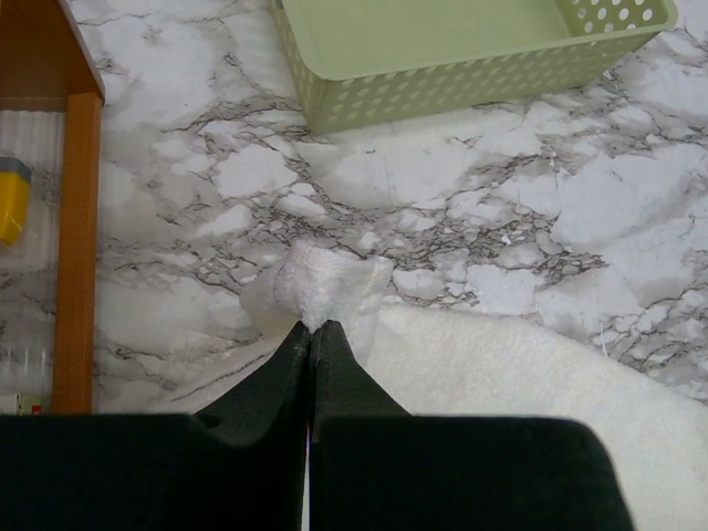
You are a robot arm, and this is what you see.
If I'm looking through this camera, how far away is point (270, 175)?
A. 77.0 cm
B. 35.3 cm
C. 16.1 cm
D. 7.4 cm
B
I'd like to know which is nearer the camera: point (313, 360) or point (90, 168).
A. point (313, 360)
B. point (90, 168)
A
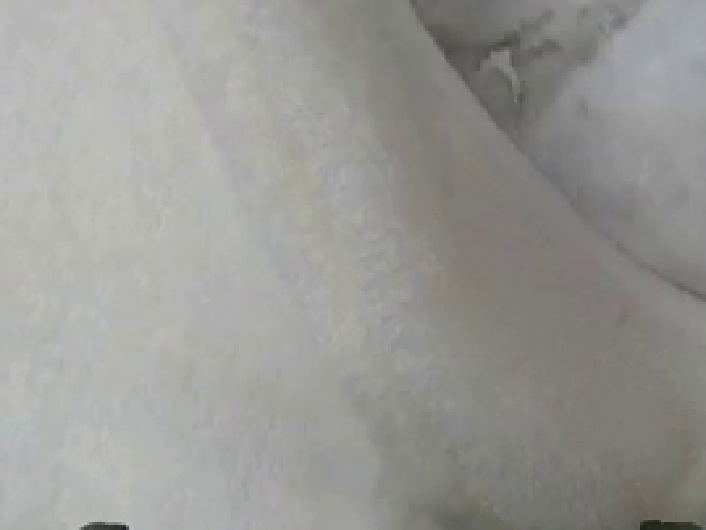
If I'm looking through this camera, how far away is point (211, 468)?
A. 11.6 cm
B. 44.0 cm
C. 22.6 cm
C
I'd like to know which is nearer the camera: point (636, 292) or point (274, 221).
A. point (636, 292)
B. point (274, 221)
A
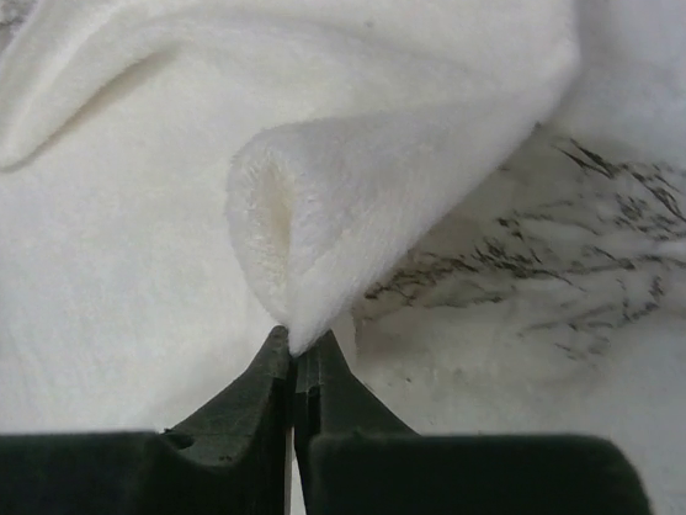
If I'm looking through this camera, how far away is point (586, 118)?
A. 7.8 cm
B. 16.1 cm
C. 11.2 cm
B
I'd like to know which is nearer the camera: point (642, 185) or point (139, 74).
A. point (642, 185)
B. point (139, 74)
A
